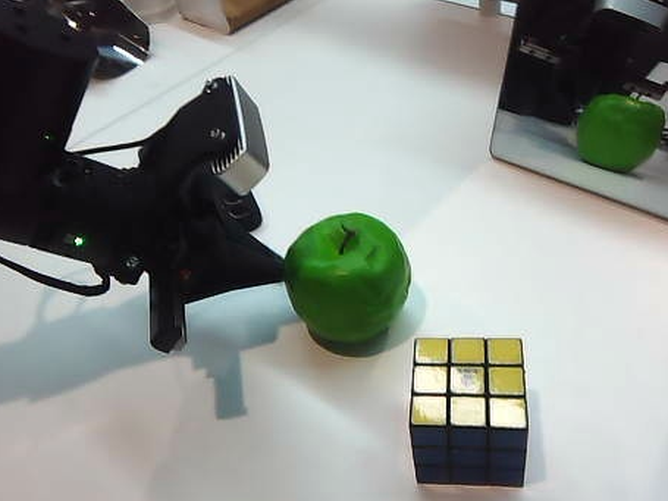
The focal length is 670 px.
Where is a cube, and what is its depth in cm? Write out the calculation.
Position in the image: (469, 415)
Edges: (469, 338), (469, 484)
Size in the image = 484 - 338 = 146 px
Real size ≈ 7.7 cm
Distance = focal length × real size / size in the image = 670 × 7.7 / 146 = 35.3 cm
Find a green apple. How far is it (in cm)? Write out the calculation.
Position in the image: (348, 274)
Edges: (320, 221), (376, 334)
Size in the image = √((376 - 320)² + (334 - 221)²) = 126 px
Real size ≈ 7.8 cm
Distance = focal length × real size / size in the image = 670 × 7.8 / 126 = 41.5 cm
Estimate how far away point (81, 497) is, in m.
0.386
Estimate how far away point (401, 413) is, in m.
0.397
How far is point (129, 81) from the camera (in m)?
0.732
